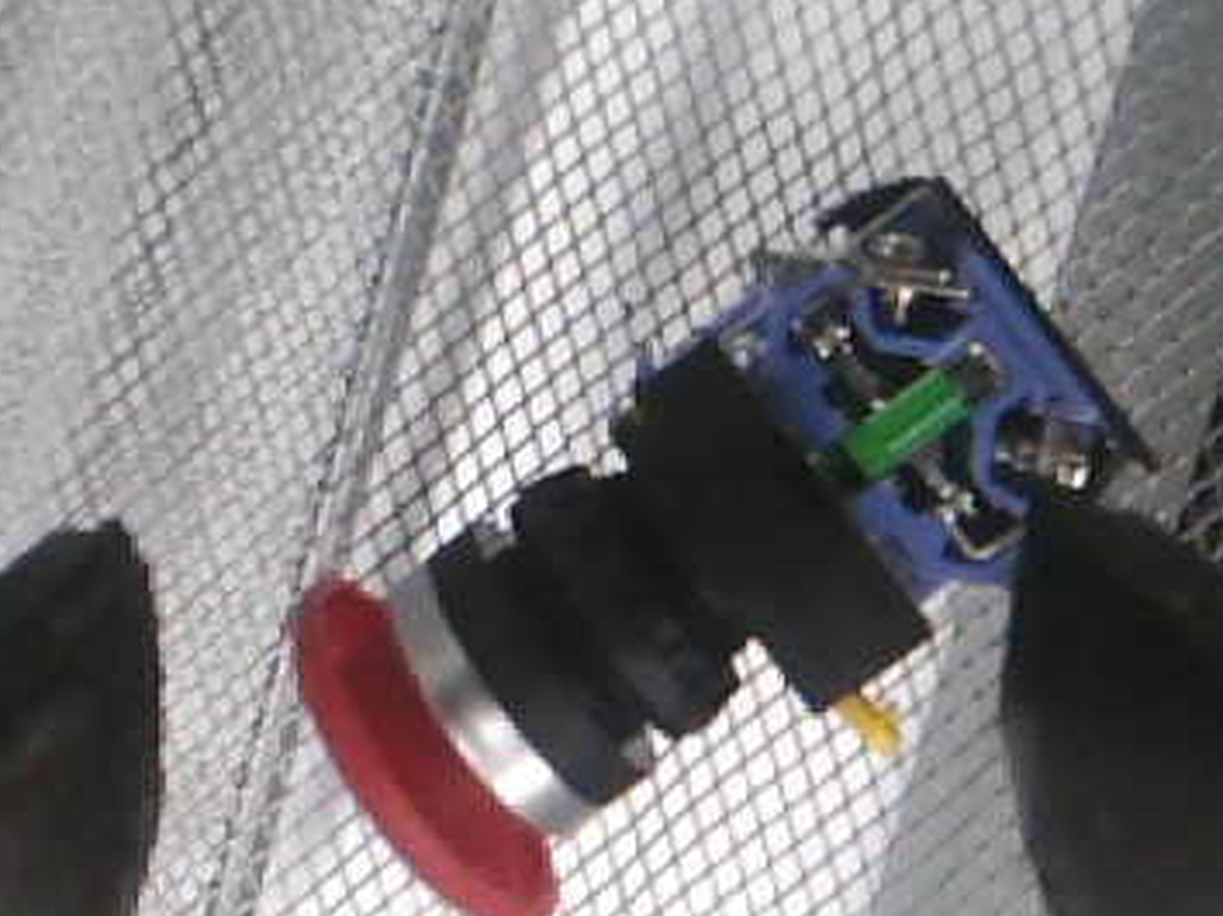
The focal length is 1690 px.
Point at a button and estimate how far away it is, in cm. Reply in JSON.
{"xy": [720, 558], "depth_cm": 18.1}
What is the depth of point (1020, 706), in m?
0.11
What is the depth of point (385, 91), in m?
0.27
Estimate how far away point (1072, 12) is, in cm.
25.9
